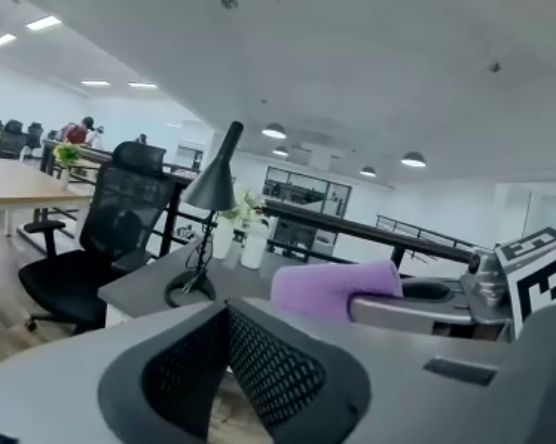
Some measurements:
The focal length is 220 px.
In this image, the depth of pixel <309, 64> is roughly 3.2 metres.
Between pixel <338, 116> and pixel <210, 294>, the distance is 5.3 metres.
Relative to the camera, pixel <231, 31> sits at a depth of 2.5 metres.
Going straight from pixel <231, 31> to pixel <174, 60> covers 0.9 metres.
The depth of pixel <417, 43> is 2.3 metres.
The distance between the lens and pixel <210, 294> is 0.6 metres.
